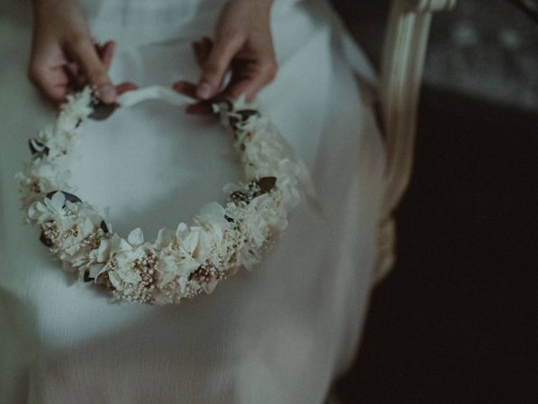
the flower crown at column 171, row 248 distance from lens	81.0 cm.
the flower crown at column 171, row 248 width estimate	22.1 cm.
